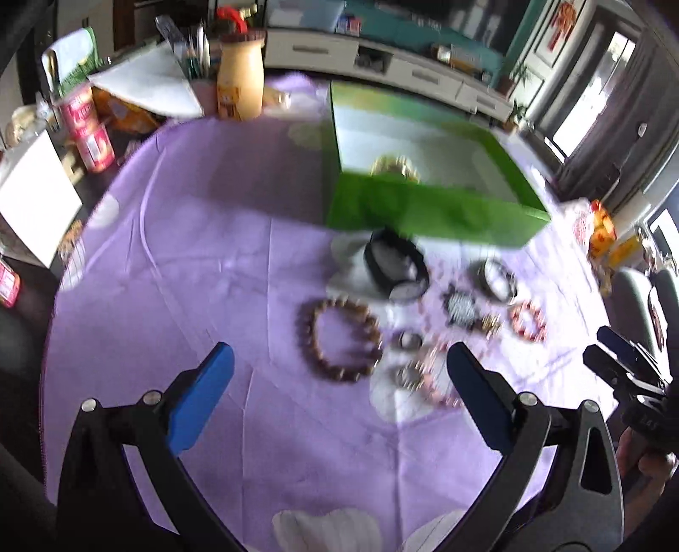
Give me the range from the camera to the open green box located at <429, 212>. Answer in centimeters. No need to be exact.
It's about 23 centimeters away.
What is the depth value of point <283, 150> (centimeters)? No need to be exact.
Around 30 centimeters.
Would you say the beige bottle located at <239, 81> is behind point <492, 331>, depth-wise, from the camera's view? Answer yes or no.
yes
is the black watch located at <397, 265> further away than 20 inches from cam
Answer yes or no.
no
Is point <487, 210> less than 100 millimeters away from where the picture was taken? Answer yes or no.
no
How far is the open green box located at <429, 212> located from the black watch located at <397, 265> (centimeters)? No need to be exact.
Looks like 6 centimeters.
